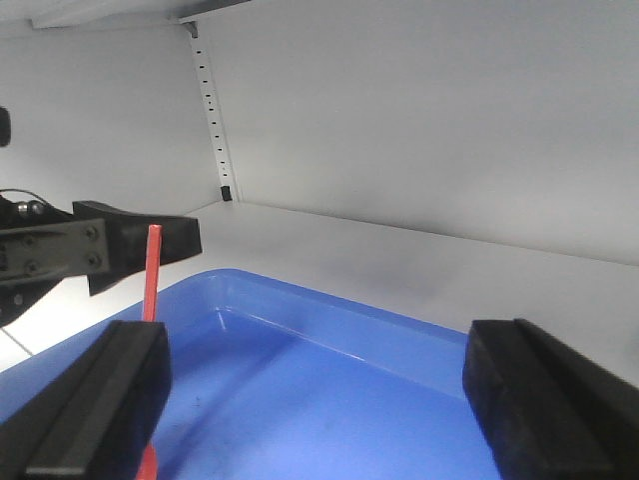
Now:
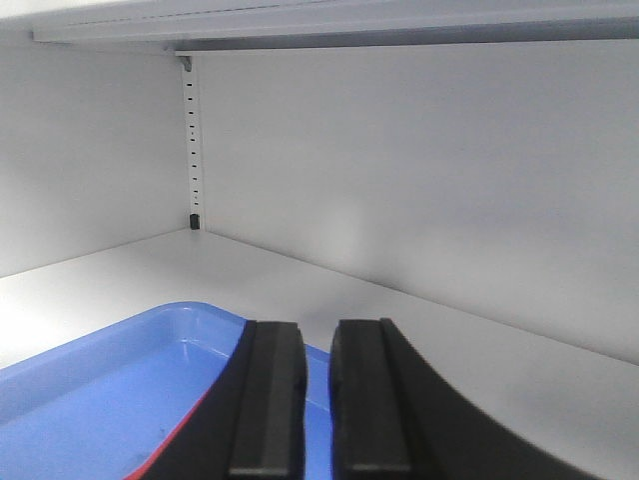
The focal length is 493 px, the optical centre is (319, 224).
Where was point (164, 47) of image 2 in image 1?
[166, 16]
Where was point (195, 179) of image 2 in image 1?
[220, 150]
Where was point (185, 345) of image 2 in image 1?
[219, 314]
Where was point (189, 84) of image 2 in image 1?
[198, 51]
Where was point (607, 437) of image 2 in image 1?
out of view
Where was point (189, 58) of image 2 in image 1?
[194, 24]
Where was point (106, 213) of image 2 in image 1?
[136, 195]
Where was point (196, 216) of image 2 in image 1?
[226, 188]
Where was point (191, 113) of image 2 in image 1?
[205, 82]
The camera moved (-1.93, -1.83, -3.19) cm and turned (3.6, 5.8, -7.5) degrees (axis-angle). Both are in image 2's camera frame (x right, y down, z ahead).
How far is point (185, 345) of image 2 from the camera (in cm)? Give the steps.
Match in image 1: (219, 314)
Lens distortion: small
With the camera's turn undone = (219, 314) rotated by (-3.6, -5.8, 7.5) degrees = (151, 331)
Disparity in x = 151 - 185 = -34 px
Pixels from centre = 151 - 319 = -168 px
Depth = (focal length * move right - pixels from centre * move ahead) / disparity = (493 * (-1.93) - (-168) * (-3.19)) / (-34) = (-951.49 - 535.92) / (-34) = -1487.41 / (-34) = 43.7 cm
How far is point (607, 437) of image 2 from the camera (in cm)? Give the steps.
Match in image 1: out of view, so can't triangulate
Depth by eye: about 34.2 cm
